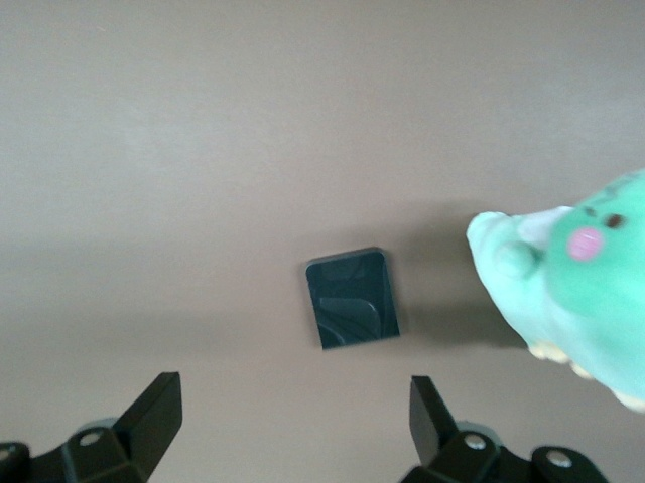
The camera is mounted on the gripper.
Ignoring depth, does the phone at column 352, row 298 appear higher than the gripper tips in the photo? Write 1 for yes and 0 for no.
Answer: 1
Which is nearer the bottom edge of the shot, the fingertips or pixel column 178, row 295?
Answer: the fingertips
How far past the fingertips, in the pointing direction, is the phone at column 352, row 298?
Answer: 18.9 cm
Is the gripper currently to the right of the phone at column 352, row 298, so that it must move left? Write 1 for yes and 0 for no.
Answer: 0
